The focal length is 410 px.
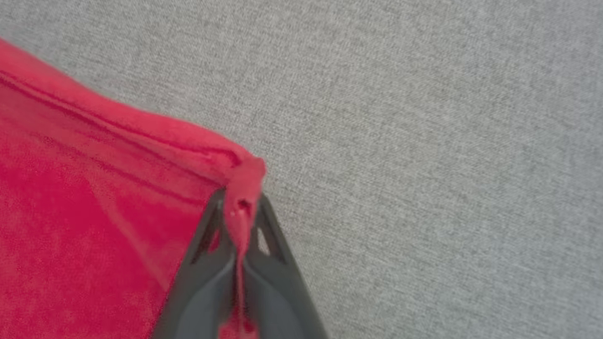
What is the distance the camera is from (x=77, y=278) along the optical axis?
144 millimetres

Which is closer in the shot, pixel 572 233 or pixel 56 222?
pixel 56 222

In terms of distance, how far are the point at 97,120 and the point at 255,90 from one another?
0.212ft

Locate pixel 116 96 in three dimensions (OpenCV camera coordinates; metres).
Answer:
(-0.075, -0.030, 0.158)

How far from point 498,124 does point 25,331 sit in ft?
0.673

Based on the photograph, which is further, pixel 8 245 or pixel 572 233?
pixel 572 233

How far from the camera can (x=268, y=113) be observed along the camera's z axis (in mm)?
168

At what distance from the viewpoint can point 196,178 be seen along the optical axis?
0.155m

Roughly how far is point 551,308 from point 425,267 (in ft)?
0.170

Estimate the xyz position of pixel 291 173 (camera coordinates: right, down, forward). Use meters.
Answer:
(-0.004, 0.002, 0.166)

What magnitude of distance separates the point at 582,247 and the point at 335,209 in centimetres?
10.0

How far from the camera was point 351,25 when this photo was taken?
183 millimetres

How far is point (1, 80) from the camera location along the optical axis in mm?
146

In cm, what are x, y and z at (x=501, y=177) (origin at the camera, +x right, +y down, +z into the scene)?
(7.9, 0.3, 18.3)

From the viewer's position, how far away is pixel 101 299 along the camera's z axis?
0.145 meters

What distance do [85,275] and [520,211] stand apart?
0.173 meters

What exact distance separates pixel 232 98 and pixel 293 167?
0.123ft

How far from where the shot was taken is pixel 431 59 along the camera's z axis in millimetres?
187

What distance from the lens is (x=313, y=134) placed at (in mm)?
171

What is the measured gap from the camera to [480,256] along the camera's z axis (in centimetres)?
17.6

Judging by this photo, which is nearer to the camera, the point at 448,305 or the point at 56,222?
the point at 56,222
